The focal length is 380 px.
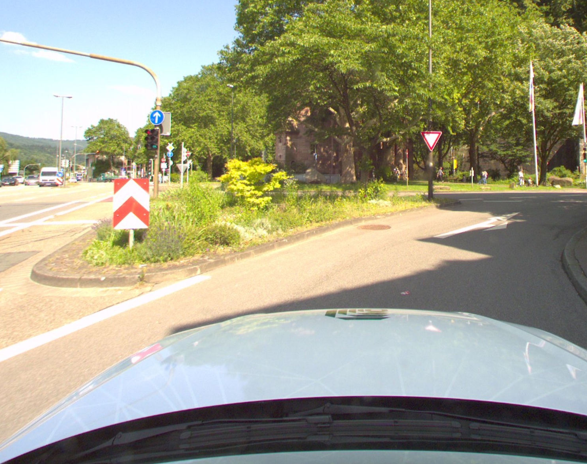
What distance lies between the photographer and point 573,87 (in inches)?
1296

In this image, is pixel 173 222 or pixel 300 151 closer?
pixel 173 222

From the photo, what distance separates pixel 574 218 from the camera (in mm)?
9319

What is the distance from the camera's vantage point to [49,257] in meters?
7.69

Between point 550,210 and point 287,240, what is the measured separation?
8.86 metres

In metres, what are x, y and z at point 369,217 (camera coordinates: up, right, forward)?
(0.37, 2.12, 10.39)

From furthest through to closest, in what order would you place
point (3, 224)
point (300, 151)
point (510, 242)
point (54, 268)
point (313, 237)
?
point (300, 151), point (3, 224), point (313, 237), point (510, 242), point (54, 268)

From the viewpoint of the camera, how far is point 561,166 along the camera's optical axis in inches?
2527

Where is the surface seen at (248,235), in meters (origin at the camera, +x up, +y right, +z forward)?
(-0.04, -0.82, 7.90)

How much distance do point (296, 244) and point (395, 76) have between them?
639 cm

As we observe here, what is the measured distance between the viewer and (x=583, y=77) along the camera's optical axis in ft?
111

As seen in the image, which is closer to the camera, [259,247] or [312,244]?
[259,247]

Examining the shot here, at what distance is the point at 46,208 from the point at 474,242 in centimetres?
1708

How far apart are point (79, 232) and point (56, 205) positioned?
32.9 ft

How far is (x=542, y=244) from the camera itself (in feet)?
22.0

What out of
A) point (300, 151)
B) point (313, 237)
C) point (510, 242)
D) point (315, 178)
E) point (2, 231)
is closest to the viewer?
point (510, 242)

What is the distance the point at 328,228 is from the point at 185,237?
11.3 feet

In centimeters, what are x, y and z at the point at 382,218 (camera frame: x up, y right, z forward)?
(35, 257, 1074)

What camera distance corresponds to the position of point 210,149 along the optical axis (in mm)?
69887

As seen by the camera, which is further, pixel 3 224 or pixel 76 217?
pixel 76 217

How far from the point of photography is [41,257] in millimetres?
7660

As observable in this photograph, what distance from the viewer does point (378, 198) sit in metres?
13.2

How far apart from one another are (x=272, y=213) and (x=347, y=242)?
2889 mm
